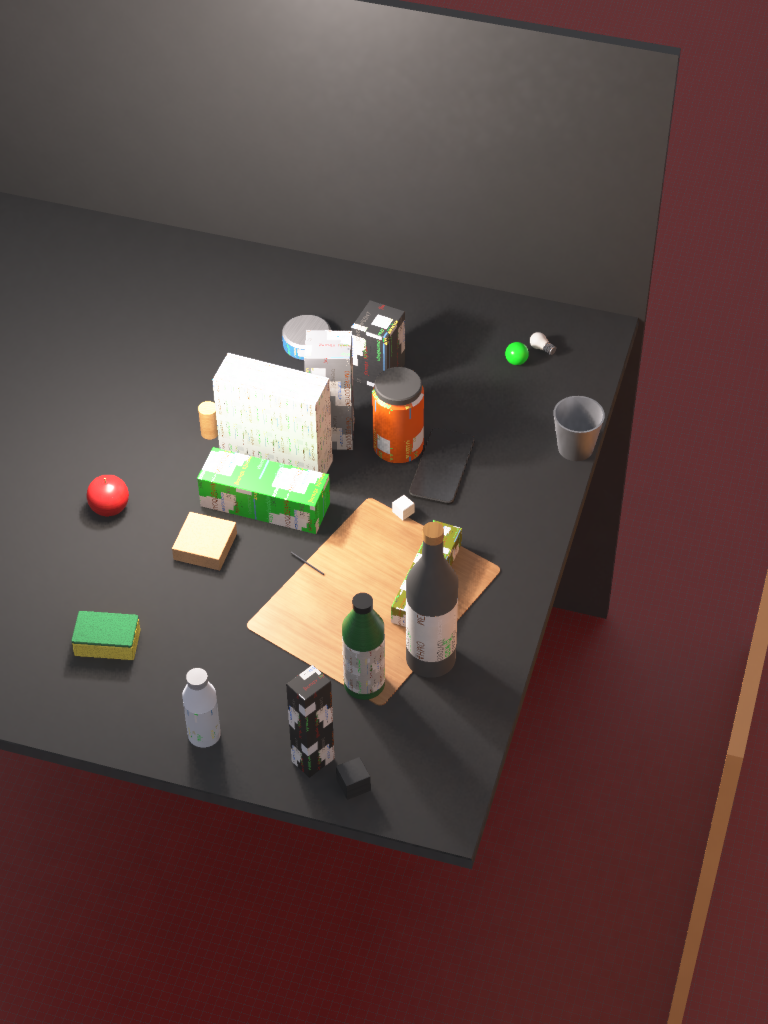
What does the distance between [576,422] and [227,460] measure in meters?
0.586

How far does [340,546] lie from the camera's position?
10.435 ft

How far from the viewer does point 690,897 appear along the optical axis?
374.5 centimetres

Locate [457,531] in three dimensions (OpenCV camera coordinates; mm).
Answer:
(116, 31, 3146)

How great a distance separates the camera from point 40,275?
360.5 centimetres

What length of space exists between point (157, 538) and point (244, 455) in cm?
19.4

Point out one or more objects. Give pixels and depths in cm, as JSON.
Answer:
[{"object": "box", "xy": [204, 541], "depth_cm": 315.5}, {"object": "bottle", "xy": [431, 608], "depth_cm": 288.2}]

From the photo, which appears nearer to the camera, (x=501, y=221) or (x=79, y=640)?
(x=79, y=640)

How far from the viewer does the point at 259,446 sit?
3.237m

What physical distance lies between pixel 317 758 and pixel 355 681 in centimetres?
14.0

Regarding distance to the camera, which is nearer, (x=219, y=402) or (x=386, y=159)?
(x=219, y=402)

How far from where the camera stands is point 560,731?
3.993 meters

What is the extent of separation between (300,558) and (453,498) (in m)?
0.275

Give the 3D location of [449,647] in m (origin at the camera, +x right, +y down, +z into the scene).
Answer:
(0.098, 0.202, 2.971)

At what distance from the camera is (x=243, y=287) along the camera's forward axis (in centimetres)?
358.1

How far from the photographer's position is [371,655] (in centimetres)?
290.5

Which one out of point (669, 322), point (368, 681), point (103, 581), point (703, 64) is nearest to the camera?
point (368, 681)

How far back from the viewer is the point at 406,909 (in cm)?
373.3
